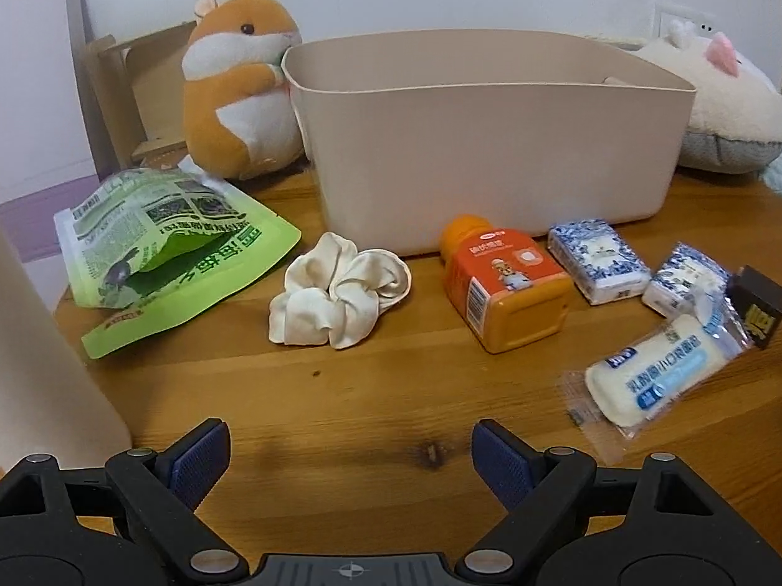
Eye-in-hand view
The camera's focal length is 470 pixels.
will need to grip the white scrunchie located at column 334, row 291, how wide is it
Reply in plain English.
The true width of the white scrunchie located at column 334, row 291 is 7.0 centimeters.
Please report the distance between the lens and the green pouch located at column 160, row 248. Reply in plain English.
From the viewpoint of this photo, the green pouch located at column 160, row 248 is 28.0 centimeters away.
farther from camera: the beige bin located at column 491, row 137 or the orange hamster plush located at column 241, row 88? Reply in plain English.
In this photo, of the beige bin located at column 491, row 137 and the orange hamster plush located at column 241, row 88, the more distant one is the orange hamster plush.
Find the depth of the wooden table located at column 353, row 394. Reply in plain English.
The z-distance from the camera to the wooden table located at column 353, row 394 is 22.5 centimeters.
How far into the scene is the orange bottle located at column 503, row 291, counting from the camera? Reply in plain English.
The orange bottle located at column 503, row 291 appears at a camera distance of 21.4 centimeters.
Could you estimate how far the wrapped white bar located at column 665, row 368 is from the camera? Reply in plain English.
The distance between the lens and the wrapped white bar located at column 665, row 368 is 18.8 centimeters.
